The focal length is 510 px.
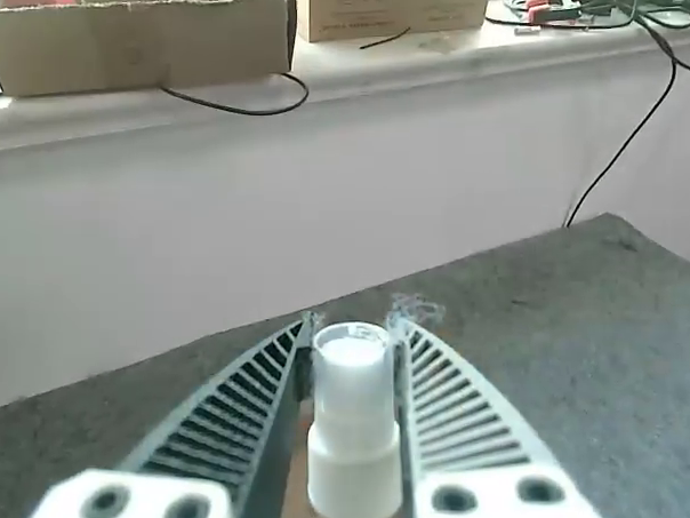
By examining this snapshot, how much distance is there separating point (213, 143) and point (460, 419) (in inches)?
15.37

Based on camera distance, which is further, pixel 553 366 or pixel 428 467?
pixel 553 366

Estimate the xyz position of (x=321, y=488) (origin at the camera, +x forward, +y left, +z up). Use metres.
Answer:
(0.137, 0.006, -0.060)

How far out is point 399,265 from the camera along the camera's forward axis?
2.071 feet

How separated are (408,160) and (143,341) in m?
0.326

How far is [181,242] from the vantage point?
0.474m

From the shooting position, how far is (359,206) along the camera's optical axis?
54.7cm

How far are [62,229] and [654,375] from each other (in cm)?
57.5

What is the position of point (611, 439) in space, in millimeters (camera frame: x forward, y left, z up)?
(468, -238, -161)

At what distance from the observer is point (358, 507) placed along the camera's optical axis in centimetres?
13.4

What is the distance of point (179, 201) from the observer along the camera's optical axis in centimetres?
45.4

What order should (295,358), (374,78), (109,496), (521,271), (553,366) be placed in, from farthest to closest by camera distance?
(521,271) > (553,366) > (374,78) > (295,358) > (109,496)

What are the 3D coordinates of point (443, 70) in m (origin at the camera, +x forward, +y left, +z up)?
(0.449, -0.086, 0.163)

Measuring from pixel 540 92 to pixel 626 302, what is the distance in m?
0.276

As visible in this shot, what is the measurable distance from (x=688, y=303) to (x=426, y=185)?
1.177 feet

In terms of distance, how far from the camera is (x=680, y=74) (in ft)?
2.138

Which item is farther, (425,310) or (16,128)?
(425,310)

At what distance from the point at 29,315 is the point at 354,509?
1.352 ft

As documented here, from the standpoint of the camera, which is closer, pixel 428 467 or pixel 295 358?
pixel 428 467

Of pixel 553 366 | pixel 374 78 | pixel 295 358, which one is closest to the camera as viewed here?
pixel 295 358

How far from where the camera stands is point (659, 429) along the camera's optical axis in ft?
1.566

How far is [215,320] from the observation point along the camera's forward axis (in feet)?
1.765

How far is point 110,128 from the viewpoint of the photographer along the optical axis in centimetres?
37.6
